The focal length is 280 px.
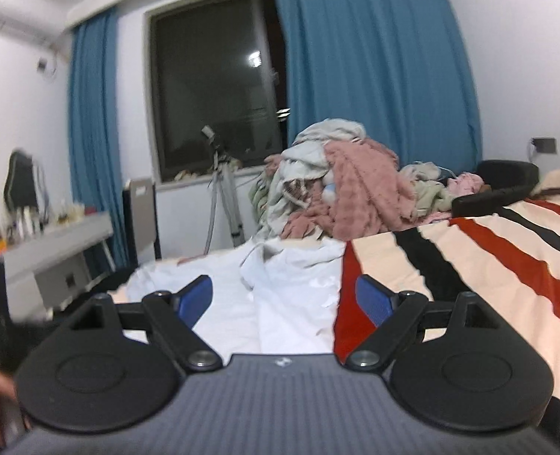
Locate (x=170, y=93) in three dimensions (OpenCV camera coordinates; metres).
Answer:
(-0.844, -1.011, 1.809)

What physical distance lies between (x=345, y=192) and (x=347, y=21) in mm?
1328

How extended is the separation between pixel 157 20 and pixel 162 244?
1862mm

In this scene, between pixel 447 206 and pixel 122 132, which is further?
pixel 122 132

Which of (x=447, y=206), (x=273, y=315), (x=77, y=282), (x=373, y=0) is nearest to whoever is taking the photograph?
(x=273, y=315)

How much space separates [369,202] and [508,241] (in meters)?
0.684

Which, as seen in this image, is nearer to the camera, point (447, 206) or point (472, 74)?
point (447, 206)

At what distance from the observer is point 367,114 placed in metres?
1.655

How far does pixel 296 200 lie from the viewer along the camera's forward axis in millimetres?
1314

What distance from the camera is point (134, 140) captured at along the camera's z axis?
179.9 cm

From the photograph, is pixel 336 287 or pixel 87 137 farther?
pixel 87 137

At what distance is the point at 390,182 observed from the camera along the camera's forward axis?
120.4cm

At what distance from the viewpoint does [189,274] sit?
0.649 m

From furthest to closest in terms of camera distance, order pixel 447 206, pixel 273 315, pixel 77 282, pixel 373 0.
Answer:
pixel 77 282 > pixel 373 0 > pixel 447 206 > pixel 273 315

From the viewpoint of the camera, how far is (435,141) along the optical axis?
1.657 meters

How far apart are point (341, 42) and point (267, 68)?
57.0cm

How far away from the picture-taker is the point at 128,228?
1.155 metres

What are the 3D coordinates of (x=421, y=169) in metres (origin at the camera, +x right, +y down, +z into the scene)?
(0.873, -0.348, 1.511)

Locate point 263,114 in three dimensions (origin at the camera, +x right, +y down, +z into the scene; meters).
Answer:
(-0.121, -0.799, 1.845)

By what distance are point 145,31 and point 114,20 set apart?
0.358 meters

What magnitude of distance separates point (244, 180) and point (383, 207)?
3.159 ft

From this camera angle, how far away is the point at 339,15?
1.472 metres

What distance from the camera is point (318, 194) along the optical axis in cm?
131.7
